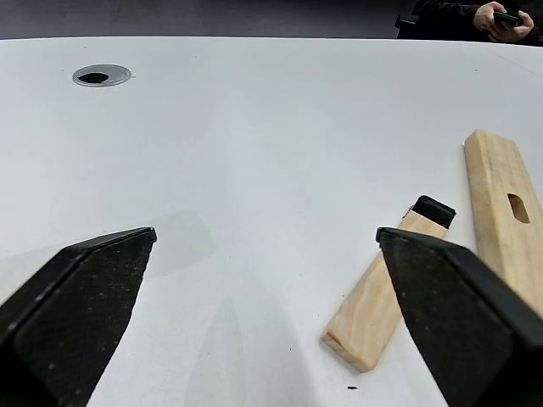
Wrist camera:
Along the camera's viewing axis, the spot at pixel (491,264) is 15.8 centimetres out.
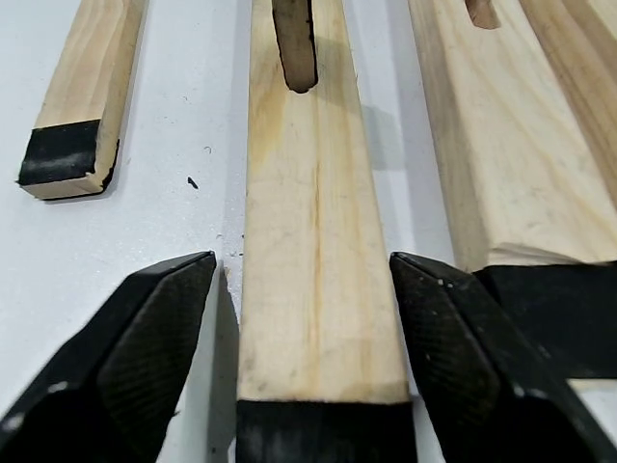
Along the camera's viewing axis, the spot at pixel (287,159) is 9.5 centimetres out.
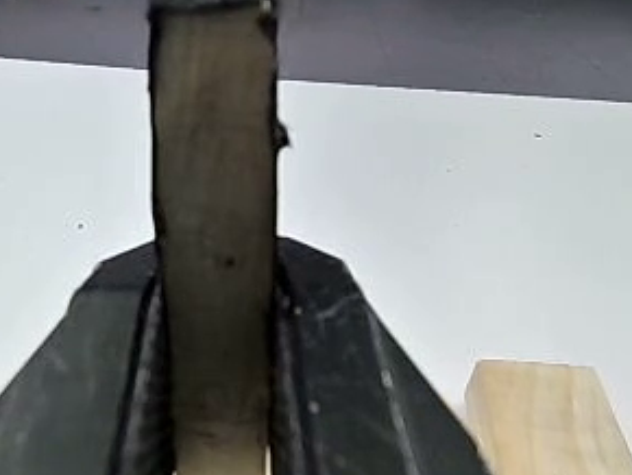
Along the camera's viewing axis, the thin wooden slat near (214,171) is 6.6 centimetres out.
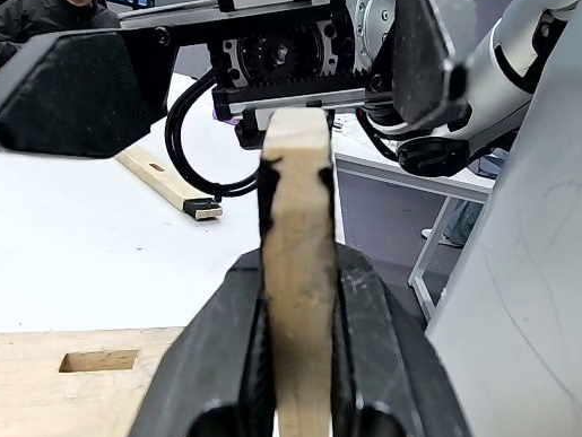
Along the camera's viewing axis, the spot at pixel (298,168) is 6.9 centimetres out.
